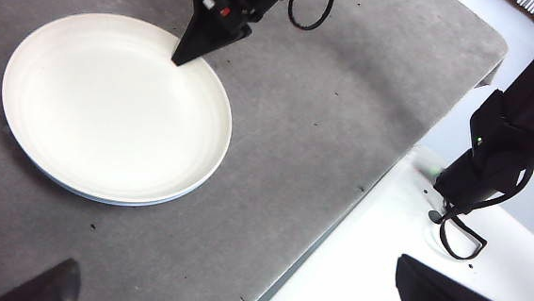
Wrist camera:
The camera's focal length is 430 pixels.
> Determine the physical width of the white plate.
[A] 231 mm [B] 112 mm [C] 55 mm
A
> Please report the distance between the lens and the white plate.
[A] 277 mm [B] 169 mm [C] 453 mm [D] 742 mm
C
